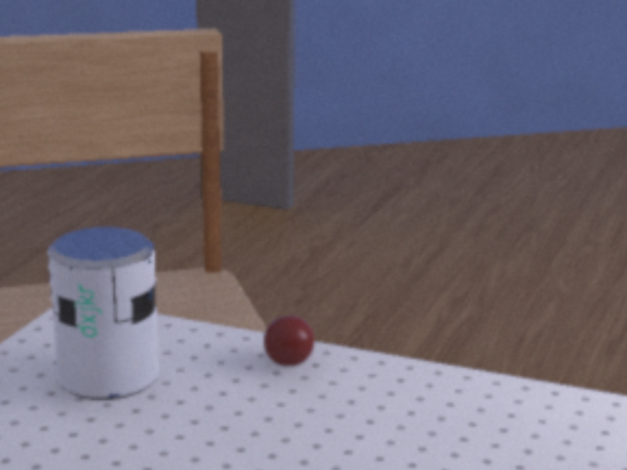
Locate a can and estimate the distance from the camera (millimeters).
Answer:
[103, 312], 946 millimeters

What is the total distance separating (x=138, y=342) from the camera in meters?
0.97

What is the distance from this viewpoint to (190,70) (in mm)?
2032

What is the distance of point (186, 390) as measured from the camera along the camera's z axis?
0.99m

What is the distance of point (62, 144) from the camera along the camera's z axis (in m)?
2.02

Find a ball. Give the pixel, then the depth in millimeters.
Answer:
[288, 340], 1004 millimeters

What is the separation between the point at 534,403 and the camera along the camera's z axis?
0.97m
